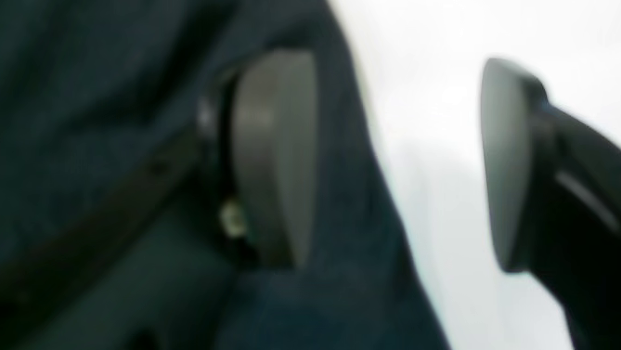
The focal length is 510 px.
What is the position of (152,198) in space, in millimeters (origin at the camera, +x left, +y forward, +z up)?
(23, 80, -3)

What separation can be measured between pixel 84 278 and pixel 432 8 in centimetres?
13.0

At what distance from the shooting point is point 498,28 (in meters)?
0.154

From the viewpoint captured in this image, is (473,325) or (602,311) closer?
(602,311)

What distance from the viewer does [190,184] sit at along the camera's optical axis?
85 millimetres

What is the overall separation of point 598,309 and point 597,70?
10.5 cm

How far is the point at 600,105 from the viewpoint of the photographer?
0.483 feet

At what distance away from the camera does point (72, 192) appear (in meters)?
0.184

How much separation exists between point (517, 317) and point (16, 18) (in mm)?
189

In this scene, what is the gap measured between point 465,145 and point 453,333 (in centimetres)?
5.9

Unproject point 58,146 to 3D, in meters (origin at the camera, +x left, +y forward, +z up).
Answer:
(0.081, 0.183, 0.010)

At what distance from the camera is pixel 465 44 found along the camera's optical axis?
156 mm

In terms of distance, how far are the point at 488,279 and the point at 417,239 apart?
26 millimetres

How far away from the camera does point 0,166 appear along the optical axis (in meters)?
0.187

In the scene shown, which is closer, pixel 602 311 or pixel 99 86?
pixel 602 311

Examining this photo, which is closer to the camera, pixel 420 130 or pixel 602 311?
pixel 602 311

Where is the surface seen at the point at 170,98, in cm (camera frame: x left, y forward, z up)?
(4.5, 17.5, 2.5)

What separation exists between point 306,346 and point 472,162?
7.7 cm

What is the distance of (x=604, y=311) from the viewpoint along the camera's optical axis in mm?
69

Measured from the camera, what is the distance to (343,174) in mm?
165

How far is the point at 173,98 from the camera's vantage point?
175mm
